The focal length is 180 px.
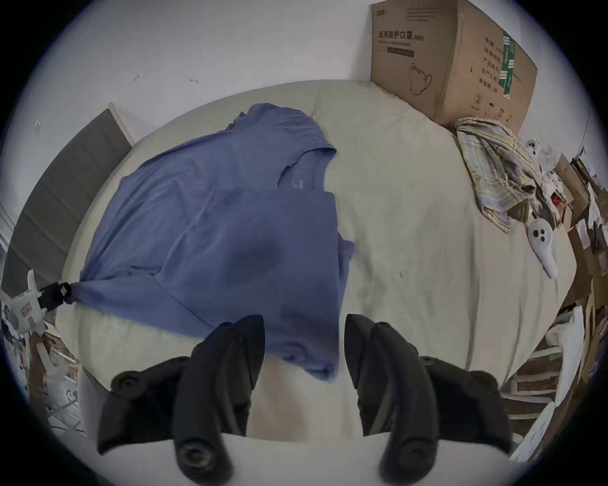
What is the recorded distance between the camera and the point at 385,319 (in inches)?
5.82

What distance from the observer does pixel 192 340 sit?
166mm

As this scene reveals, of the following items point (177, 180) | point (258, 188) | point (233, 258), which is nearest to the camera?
point (233, 258)

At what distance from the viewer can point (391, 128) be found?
1.065 ft

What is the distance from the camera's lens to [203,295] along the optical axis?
189 mm

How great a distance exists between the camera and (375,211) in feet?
0.694

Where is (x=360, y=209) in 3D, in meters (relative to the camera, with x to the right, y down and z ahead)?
(0.071, -0.042, 0.215)

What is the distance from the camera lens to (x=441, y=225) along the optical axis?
193mm

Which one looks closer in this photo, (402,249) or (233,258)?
(402,249)

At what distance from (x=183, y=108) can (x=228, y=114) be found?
56.1cm

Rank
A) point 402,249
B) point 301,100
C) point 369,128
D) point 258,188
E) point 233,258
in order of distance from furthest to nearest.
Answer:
point 301,100 > point 369,128 > point 258,188 > point 233,258 > point 402,249

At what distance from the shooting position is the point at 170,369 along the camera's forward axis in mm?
53

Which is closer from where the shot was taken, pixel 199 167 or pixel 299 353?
pixel 299 353

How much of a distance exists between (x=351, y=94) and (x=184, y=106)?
88.3 cm

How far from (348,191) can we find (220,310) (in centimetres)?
21.7

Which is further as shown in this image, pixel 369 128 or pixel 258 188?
pixel 369 128

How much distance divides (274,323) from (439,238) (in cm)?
22.1

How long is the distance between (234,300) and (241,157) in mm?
253

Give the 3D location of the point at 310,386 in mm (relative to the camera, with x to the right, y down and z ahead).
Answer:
(6, 126, 126)

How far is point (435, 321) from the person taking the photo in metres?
0.138

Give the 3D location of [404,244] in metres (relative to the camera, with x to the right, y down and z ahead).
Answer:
(0.116, 0.001, 0.186)

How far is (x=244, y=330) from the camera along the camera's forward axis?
0.307 feet

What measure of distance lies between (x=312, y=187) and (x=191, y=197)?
0.192 meters
